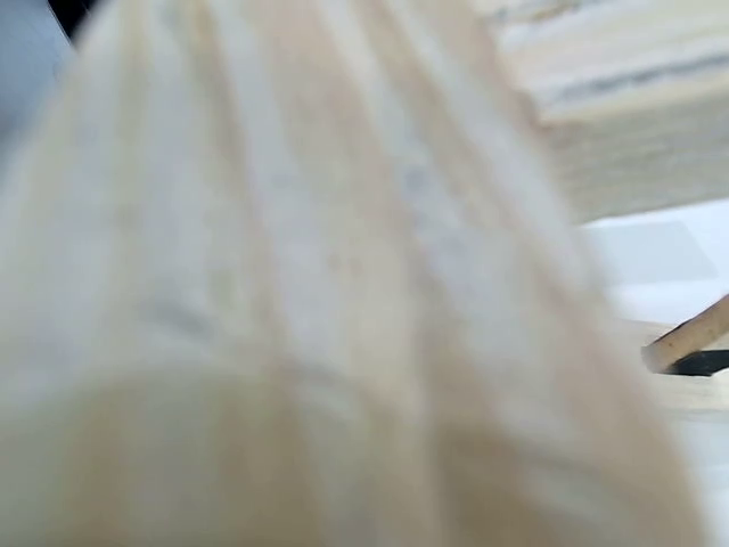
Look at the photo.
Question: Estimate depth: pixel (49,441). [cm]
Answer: Pixel (49,441) sits about 6.1cm away.

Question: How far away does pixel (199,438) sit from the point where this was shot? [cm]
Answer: The depth is 7.3cm.

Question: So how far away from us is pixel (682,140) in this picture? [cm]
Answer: I'd say 9.0cm.

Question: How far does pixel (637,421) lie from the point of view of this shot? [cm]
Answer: Close to 8.1cm.

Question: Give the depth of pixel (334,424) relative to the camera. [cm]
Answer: Somewhere near 8.4cm.

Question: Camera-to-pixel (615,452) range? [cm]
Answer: Roughly 7.6cm.

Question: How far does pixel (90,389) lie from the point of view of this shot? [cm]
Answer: Pixel (90,389) sits about 6.6cm away.

